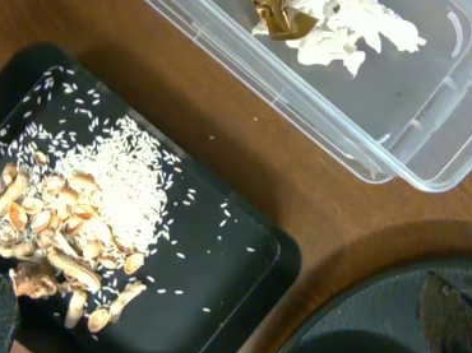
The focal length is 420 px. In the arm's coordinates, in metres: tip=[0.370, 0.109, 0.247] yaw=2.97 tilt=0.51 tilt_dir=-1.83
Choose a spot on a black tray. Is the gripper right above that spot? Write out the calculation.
Black tray: at (171, 339)
Spot straight below the gripper: (205, 205)
Offset right in the image ≈ -0.027 m
Offset up in the image ≈ -0.112 m
Image right, in the arm's axes = (cos(yaw), sin(yaw)) = (cos(2.97), sin(2.97)) = (-0.985, 0.171)
Image up, in the arm's axes = (-sin(yaw), cos(yaw)) = (-0.171, -0.985)
Move = offset right · image right + offset up · image up = -0.027 · (-0.985, 0.171) + (-0.112) · (-0.171, -0.985) = (0.046, 0.106) m
New position = tip + move = (0.370, 0.109) + (0.046, 0.106) = (0.416, 0.215) m
Distance to move = √(0.046² + 0.106²) = 0.116 m
Lined up (within 0.02 m)? 0.116 ≥ 0.02, so no
